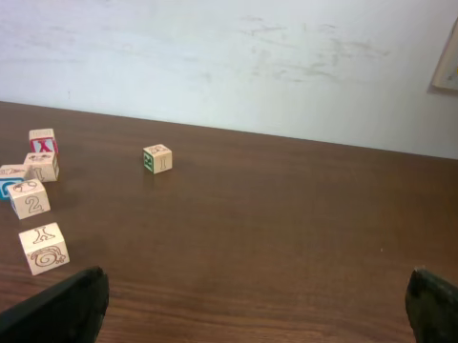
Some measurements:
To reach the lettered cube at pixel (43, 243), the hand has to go left.
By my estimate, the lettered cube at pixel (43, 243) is 273 millimetres from the camera.
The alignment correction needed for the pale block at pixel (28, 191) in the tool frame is 247 millimetres left and 87 millimetres down.
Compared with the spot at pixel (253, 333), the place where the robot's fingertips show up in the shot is higher.
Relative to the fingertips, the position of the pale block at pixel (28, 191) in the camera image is higher.
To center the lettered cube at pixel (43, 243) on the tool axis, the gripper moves 190 millimetres left and 101 millimetres down.
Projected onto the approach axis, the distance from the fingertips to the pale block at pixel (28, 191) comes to 217 millimetres.
